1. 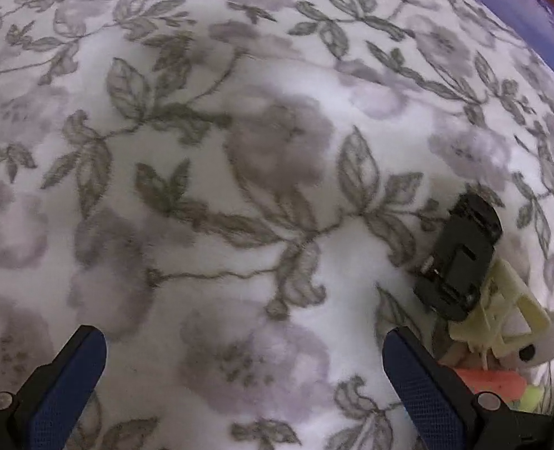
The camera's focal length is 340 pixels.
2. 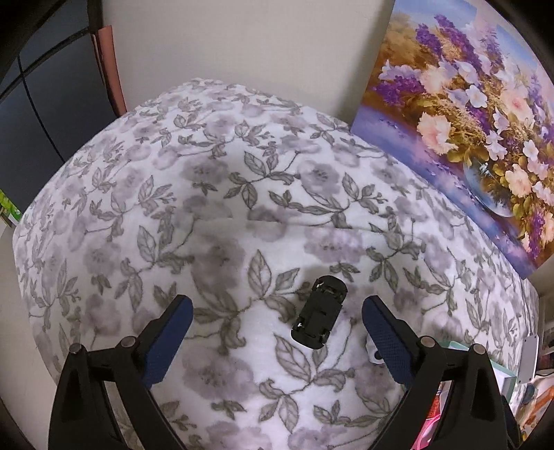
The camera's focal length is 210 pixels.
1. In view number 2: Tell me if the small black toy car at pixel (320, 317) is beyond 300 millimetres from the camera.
Nope
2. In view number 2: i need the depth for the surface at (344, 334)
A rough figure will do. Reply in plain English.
Close to 198 millimetres.
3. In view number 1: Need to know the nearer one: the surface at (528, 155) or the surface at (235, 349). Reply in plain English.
Pretty sure it's the surface at (235, 349).
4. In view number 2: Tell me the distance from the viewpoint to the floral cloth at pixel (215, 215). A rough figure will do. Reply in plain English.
The depth is 252 millimetres.
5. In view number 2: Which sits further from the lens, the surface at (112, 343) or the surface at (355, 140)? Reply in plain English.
It's the surface at (355, 140).
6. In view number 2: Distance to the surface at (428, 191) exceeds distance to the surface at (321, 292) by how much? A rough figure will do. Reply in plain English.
I'd say 115 millimetres.
